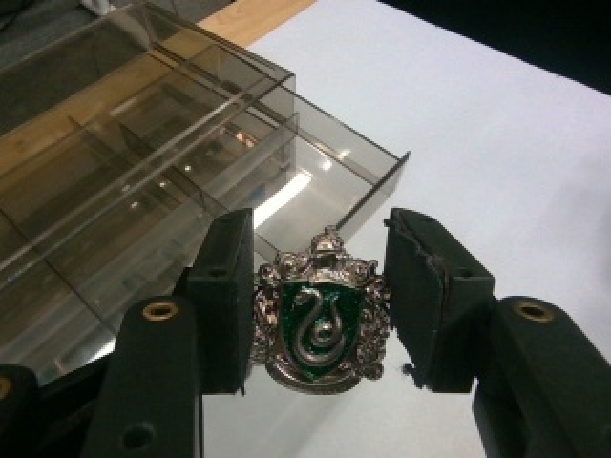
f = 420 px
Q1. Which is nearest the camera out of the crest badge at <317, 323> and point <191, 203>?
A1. the crest badge at <317, 323>

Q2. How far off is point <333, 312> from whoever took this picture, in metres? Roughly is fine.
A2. approximately 0.08 m

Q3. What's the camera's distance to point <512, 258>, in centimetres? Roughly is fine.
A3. approximately 28 cm

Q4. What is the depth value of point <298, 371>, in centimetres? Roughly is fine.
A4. approximately 8 cm

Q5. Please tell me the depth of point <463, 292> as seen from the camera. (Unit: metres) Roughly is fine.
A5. approximately 0.07 m

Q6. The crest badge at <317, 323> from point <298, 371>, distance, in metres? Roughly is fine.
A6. approximately 0.01 m

